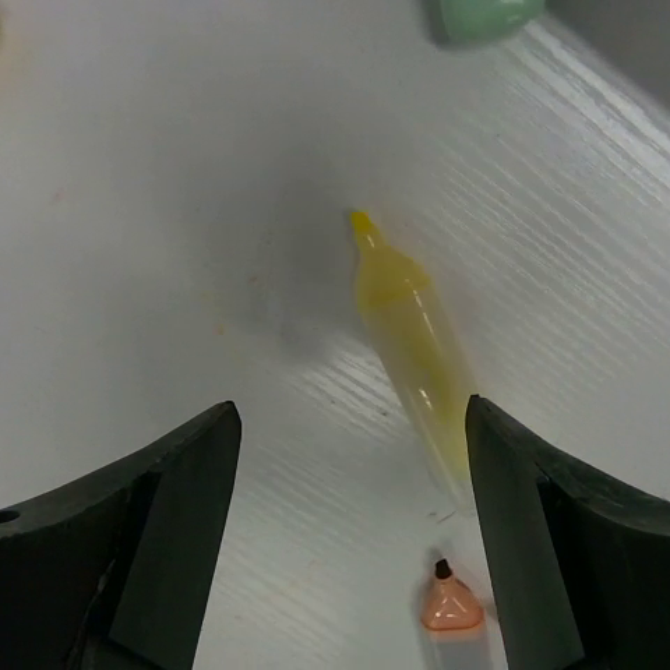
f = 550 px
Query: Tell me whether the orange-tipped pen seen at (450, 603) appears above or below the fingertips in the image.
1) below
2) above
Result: 1
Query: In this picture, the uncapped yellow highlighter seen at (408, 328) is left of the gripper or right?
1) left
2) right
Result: 2
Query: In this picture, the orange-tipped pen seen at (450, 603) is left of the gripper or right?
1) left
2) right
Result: 2
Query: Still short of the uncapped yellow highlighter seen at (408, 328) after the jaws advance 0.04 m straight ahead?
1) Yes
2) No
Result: 2
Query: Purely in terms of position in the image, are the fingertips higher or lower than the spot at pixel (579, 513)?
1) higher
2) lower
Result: 1
